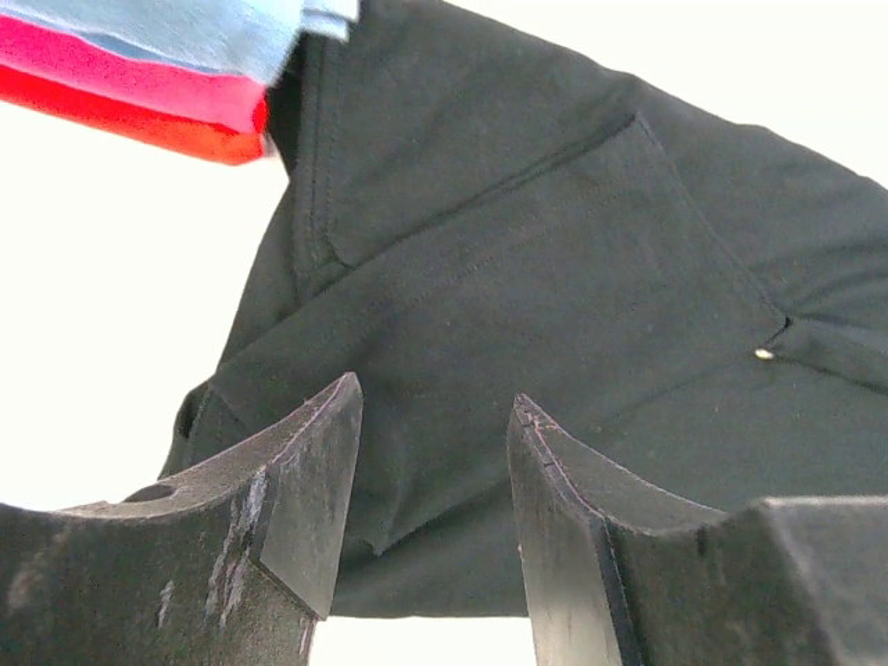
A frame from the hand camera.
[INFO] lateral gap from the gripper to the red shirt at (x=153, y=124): 92 mm left
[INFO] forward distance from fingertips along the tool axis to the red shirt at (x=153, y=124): 90 mm
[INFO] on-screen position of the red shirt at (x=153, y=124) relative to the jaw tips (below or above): above
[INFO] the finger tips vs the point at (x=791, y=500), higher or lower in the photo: higher
